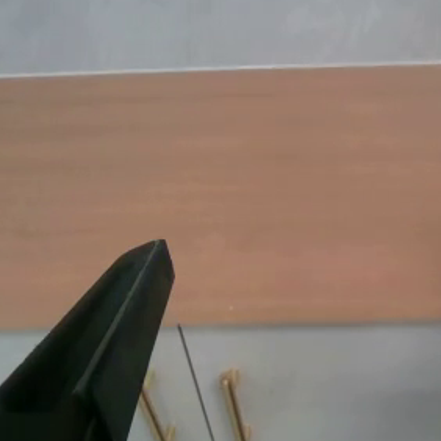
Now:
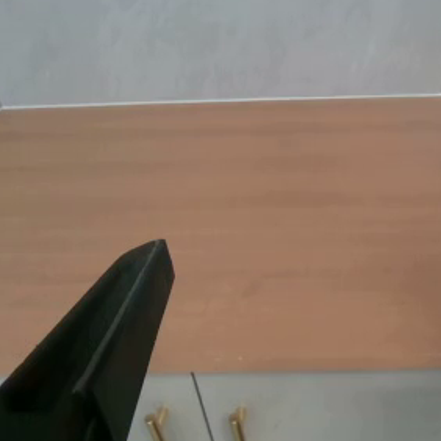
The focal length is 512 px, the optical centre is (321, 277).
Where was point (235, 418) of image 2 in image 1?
[226, 378]
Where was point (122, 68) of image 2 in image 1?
[114, 33]
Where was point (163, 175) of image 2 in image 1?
[154, 137]
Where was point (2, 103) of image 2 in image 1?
out of view
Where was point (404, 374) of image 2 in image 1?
[408, 329]
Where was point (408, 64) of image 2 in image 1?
[411, 30]
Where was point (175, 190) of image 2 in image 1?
[166, 149]
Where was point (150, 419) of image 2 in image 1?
hidden
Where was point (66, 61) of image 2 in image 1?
[55, 27]
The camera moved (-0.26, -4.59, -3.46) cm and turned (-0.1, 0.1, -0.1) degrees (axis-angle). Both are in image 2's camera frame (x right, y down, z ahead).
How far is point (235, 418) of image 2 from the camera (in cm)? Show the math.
Same point in image 1: (226, 378)
Lens distortion: small
With the camera's turn undone = (226, 378) rotated by (0.1, -0.1, 0.1) degrees = (225, 377)
Shift in y = 377 − 418 = -41 px
Pixels from centre = 377 − 277 = 100 px
Depth = (focal length × move down − pixels from centre × move ahead) ÷ shift = (512 × (-4.59) − 100 × (-3.46)) ÷ (-41) = (-2350.08 − (-346)) ÷ (-41) = -2004.08 ÷ (-41) = 48.9 cm
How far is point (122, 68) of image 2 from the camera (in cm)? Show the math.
Same point in image 1: (114, 33)
Lens distortion: small
With the camera's turn undone = (114, 33) rotated by (0.1, -0.1, 0.1) degrees = (113, 31)
Shift in y = 31 − 68 = -37 px
Pixels from centre = 31 − 277 = -246 px
Depth = (focal length × move down − pixels from centre × move ahead) ÷ shift = (512 × (-4.59) − (-246) × (-3.46)) ÷ (-37) = (-2350.08 − 851.16) ÷ (-37) = -3201.24 ÷ (-37) = 86.5 cm
